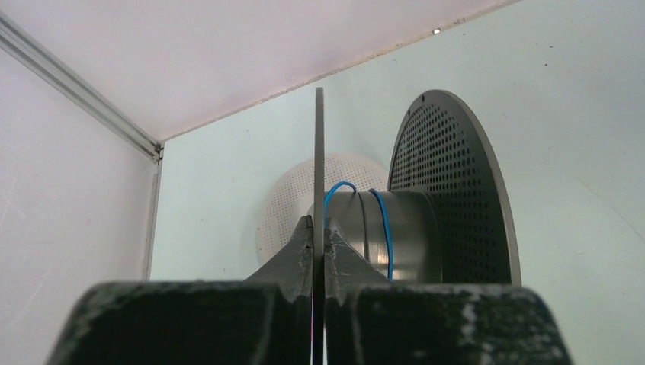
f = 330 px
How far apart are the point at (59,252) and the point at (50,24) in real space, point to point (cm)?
Around 35.8 cm.
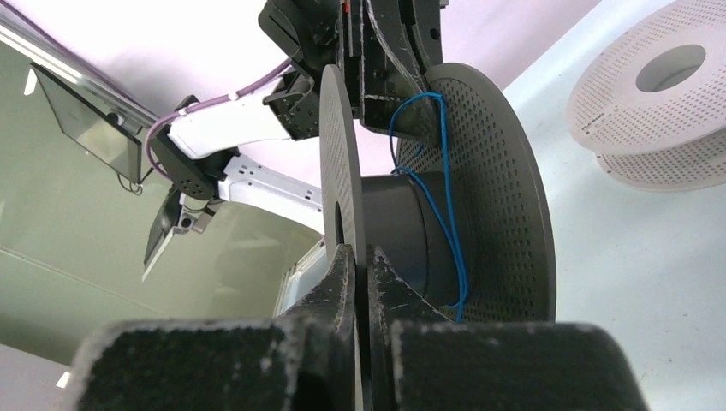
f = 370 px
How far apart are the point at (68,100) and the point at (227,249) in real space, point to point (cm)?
Around 121.6 cm.
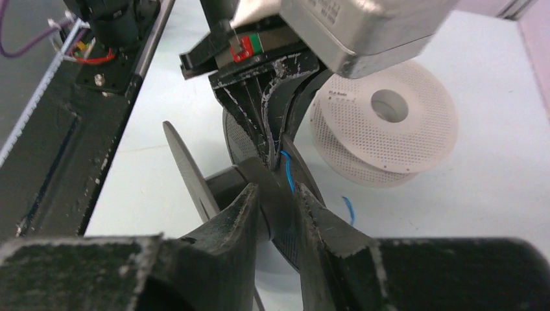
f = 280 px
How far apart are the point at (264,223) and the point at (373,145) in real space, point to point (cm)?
Around 20.0 cm.
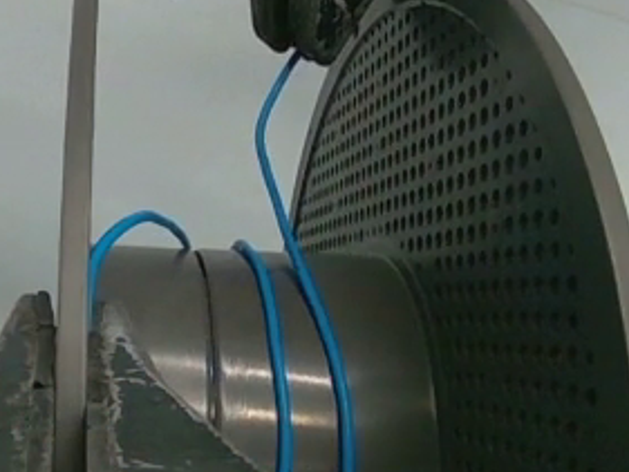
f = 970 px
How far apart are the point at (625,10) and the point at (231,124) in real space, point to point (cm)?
Around 16.9 cm.
